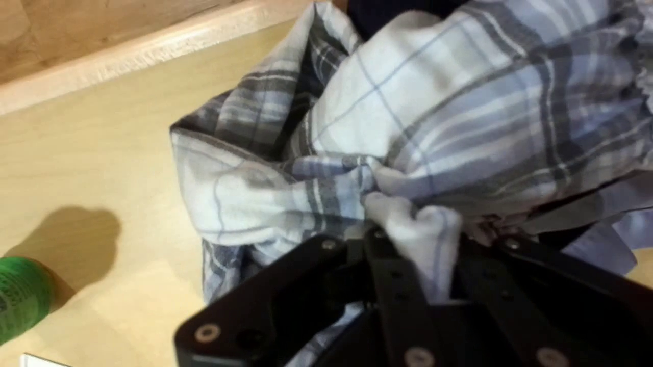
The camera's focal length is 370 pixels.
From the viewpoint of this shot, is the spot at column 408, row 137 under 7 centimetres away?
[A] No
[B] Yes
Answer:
[A] No
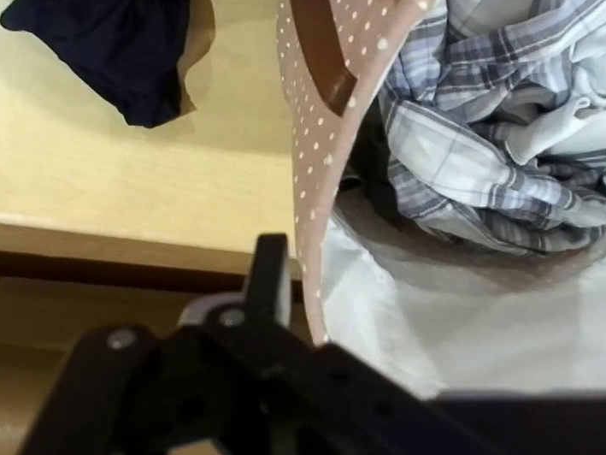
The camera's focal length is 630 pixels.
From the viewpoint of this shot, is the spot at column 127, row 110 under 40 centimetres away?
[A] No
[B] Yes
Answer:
[A] No
